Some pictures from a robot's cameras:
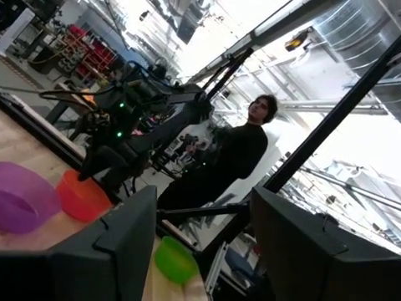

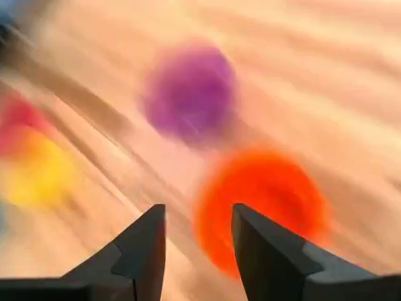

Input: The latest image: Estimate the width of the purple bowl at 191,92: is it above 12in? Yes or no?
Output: no
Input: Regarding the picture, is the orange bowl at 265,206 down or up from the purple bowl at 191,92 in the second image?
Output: down
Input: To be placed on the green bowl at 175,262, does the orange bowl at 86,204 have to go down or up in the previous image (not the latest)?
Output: down
